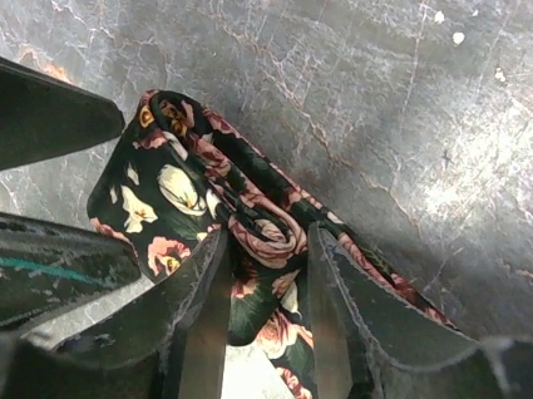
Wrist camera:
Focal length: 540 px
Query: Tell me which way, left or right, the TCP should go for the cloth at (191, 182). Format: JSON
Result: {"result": "left"}
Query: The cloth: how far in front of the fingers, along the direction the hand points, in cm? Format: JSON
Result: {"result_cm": 1.1}
